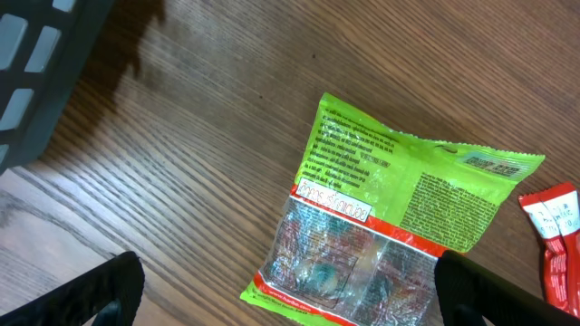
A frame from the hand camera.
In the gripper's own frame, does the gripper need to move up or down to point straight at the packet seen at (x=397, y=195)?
It's down.
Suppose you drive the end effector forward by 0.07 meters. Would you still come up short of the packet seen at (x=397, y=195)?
Yes.
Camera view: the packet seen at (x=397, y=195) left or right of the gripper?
From what I can see, right.
